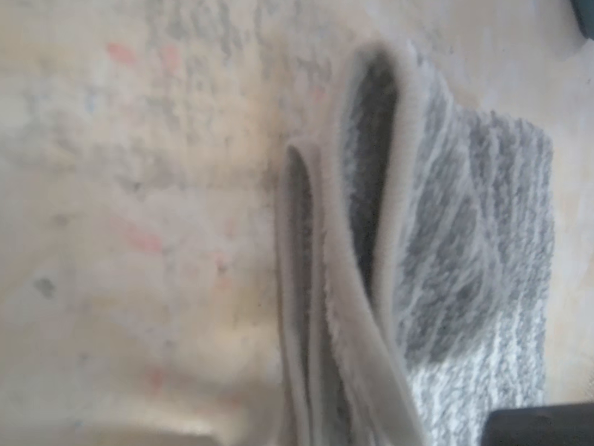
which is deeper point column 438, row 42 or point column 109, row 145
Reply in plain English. Point column 438, row 42 is the more distant one.
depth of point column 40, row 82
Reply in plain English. I'd estimate 6.1 centimeters.
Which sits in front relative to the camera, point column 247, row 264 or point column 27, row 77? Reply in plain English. Point column 27, row 77 is the nearer one.
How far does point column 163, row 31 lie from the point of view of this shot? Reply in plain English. Point column 163, row 31 sits about 7.7 centimeters away.
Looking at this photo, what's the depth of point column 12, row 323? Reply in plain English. The camera is 5.7 centimeters from point column 12, row 323.
